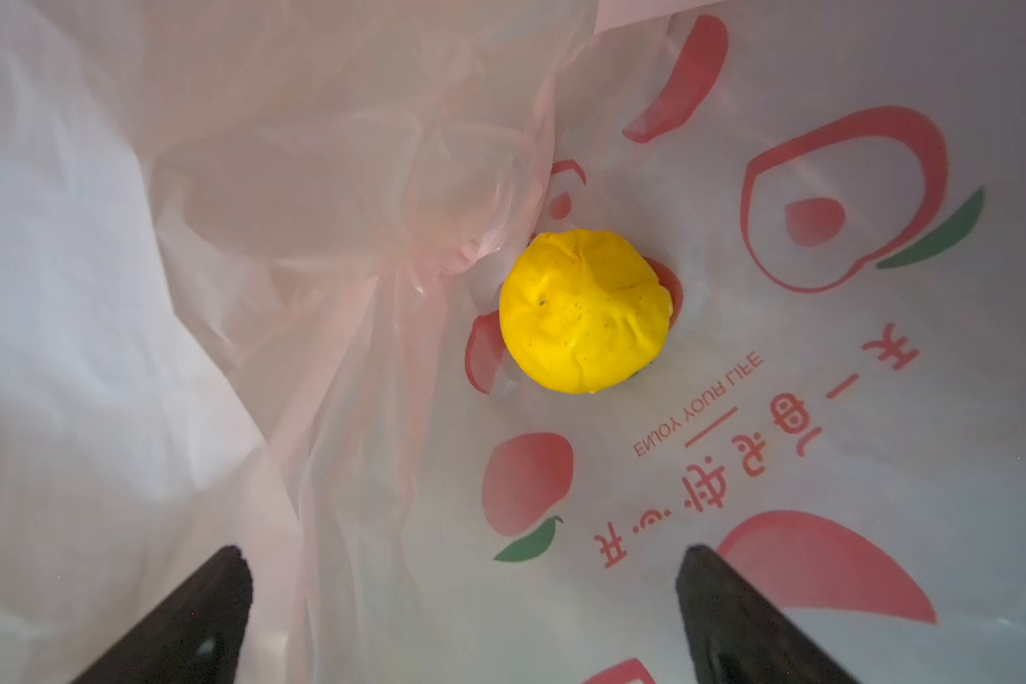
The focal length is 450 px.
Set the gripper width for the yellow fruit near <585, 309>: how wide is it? Roughly 6.8 centimetres.
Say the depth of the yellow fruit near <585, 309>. 17.9 centimetres.
